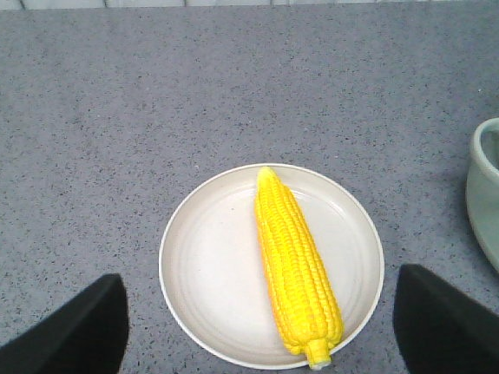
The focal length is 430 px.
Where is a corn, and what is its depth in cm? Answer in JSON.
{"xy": [307, 316], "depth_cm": 31.6}
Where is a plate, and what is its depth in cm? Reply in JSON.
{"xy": [213, 282], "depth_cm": 38.1}
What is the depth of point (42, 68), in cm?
56.7
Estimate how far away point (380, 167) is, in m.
0.465
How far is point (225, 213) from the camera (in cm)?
41.9
